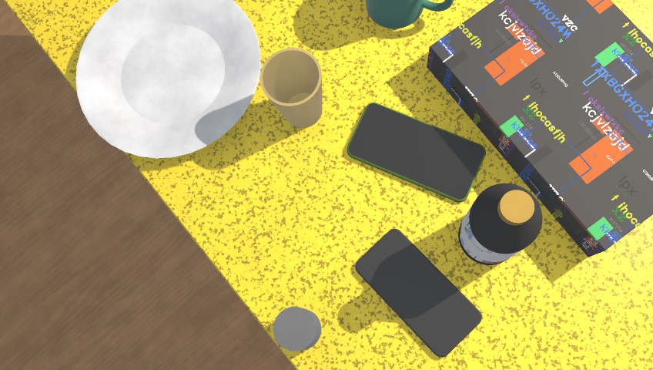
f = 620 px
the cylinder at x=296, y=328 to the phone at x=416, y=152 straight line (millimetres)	249
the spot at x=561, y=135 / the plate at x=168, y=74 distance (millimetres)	482
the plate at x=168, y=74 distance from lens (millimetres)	799
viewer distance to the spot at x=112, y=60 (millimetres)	806
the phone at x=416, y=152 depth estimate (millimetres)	738
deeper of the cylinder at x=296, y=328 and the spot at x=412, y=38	spot at x=412, y=38
